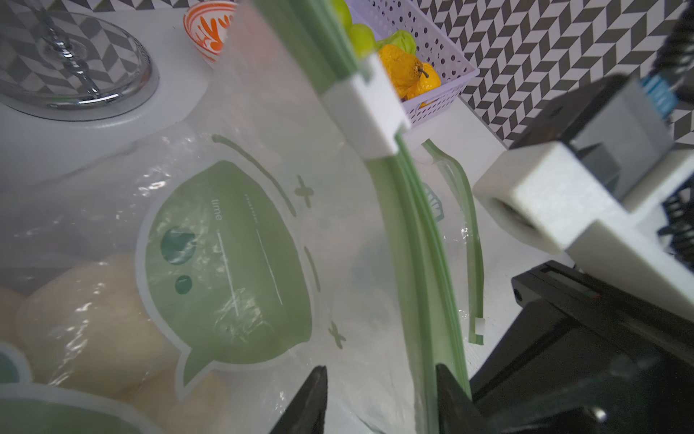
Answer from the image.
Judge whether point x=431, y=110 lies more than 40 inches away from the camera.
no
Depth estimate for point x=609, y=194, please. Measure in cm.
about 7.0 centimetres
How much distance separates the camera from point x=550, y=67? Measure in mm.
about 454 millimetres
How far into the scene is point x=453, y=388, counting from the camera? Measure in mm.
about 76 millimetres
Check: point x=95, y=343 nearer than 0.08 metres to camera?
no
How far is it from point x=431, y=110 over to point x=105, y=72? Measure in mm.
about 435 millimetres
